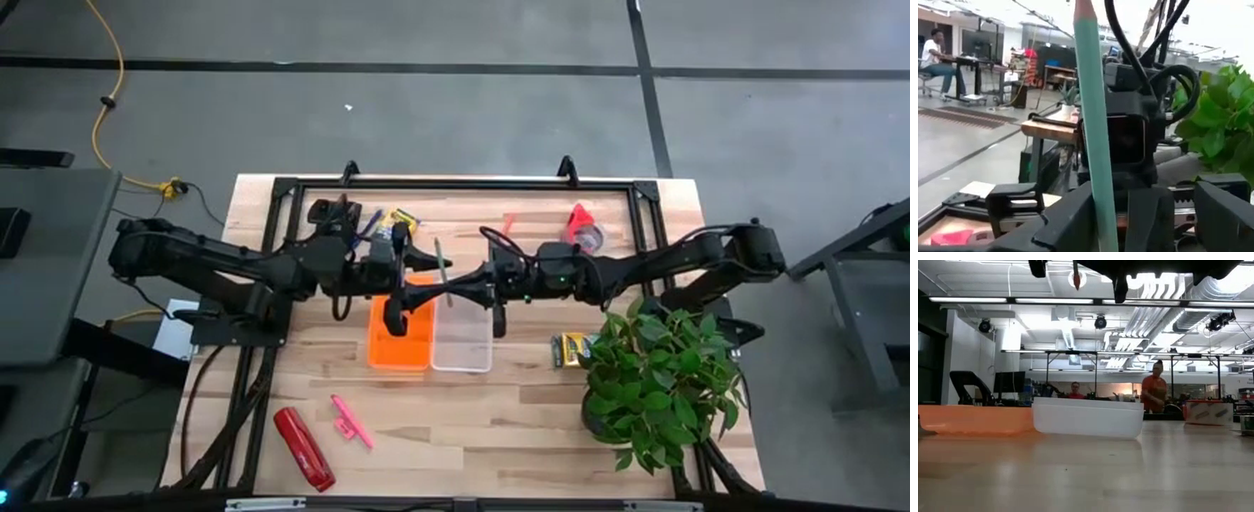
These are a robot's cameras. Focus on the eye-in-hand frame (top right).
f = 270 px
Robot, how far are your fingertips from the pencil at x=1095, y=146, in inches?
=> Roughly 1.4 in.
